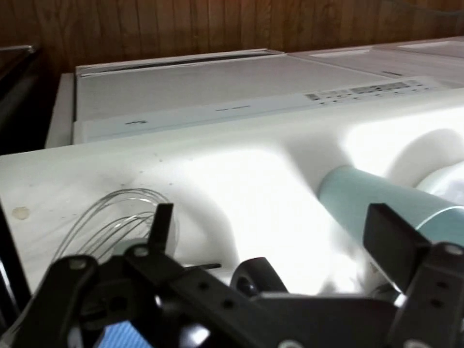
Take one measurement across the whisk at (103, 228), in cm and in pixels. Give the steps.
Real span: about 11.5 cm
Edge pixels: (53, 256), (163, 195)
Span in the image = sqrt((163 - 53)^2 + (256 - 195)^2) = 126 px
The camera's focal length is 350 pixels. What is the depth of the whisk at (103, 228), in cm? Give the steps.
Distance = focal length * real span / span in the image = 350 * 11.5 / 126 = 31.9 cm
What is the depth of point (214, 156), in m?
0.34
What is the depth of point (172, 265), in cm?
10.8
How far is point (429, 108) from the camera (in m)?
0.41
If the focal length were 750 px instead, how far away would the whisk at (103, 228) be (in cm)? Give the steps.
Distance = focal length * real span / span in the image = 750 * 11.5 / 126 = 68.5 cm
